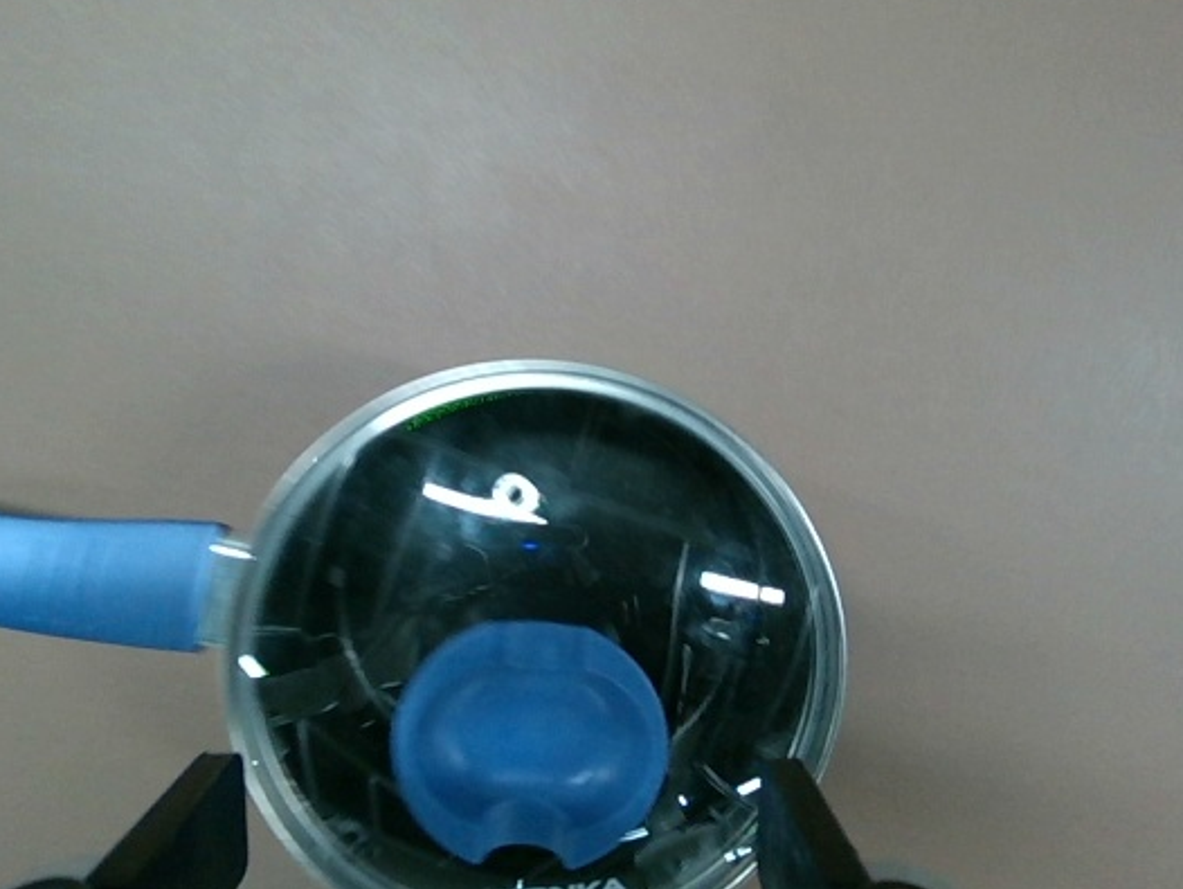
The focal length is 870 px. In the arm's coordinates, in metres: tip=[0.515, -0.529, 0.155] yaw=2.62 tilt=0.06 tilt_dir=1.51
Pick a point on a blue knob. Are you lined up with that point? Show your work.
Blue knob: at (527, 737)
Spot straight below the gripper: (509, 723)
Error right in the image ≈ 0.003 m
Error up in the image ≈ -0.003 m
Image right, in the arm's axes = (cos(yaw), sin(yaw)) = (cos(2.62), sin(2.62)) = (-0.867, 0.498)
Image up, in the arm's axes = (-sin(yaw), cos(yaw)) = (-0.498, -0.867)
Move = error right × image right + error up × image up = 0.003 × (-0.867, 0.498) + (-0.003) × (-0.498, -0.867) = (-0.001, 0.004) m
Target = tip + move = (0.515, -0.529) + (-0.001, 0.004) = (0.514, -0.525) m
Length of the move = √((-0.001)² + 0.004²) = 0.004 m
Lined up (within 0.02 m)? 0.004 < 0.02, so yes
